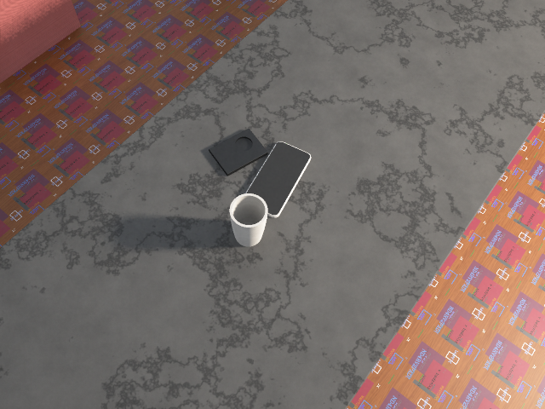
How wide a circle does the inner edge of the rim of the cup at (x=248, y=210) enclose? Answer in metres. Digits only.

0.052

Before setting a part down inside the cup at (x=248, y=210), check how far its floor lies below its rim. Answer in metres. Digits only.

0.084

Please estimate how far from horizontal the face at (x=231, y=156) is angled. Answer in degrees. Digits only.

0

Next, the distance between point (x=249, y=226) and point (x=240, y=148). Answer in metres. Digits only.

0.219

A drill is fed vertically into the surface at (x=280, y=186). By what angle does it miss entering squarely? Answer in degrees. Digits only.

0

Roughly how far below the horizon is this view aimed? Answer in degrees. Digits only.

62

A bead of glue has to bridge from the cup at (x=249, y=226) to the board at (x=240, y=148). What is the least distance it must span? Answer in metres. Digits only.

0.096

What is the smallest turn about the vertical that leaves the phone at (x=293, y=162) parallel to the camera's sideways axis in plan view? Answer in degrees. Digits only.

63

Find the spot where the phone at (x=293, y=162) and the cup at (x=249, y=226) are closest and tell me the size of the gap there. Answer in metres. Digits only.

0.023

